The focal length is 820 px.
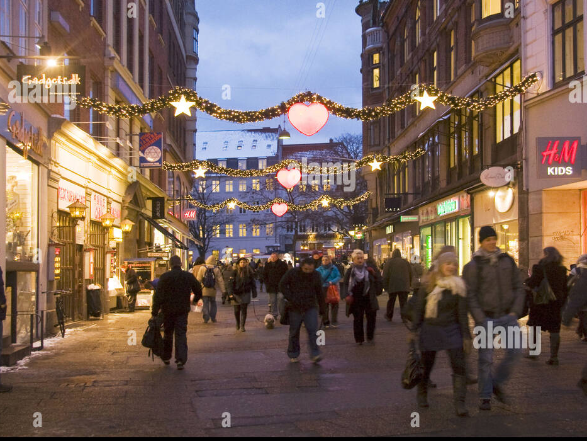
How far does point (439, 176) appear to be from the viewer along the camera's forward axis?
35523 millimetres

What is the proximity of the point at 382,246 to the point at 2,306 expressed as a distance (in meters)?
43.6

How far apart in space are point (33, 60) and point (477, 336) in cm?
1313

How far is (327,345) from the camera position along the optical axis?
1502cm

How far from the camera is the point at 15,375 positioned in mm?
11883

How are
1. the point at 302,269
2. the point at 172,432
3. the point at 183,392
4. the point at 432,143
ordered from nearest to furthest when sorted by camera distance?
the point at 172,432
the point at 183,392
the point at 302,269
the point at 432,143

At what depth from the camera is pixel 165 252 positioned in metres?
36.1

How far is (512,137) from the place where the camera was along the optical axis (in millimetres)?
24789

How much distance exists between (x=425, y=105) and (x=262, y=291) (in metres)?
29.7

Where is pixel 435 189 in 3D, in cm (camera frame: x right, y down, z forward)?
(631, -136, 3650)

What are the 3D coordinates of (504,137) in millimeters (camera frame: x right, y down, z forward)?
(6673, -2611, 25756)

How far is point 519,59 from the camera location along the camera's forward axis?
24.3 m

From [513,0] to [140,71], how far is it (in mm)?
17048

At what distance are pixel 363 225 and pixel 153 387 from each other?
48.3 metres

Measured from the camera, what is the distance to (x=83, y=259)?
23.8 meters

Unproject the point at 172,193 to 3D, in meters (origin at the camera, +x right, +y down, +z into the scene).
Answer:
(-7.36, -1.64, 50.54)

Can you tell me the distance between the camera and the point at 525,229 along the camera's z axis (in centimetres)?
2322

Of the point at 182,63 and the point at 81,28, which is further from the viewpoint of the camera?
the point at 182,63

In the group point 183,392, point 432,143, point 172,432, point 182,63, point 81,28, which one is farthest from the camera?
point 182,63

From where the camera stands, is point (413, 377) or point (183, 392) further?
point (183, 392)

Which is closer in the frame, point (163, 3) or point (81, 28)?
point (81, 28)

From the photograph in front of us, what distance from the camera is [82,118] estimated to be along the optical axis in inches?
960

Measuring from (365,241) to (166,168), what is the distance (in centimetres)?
3663
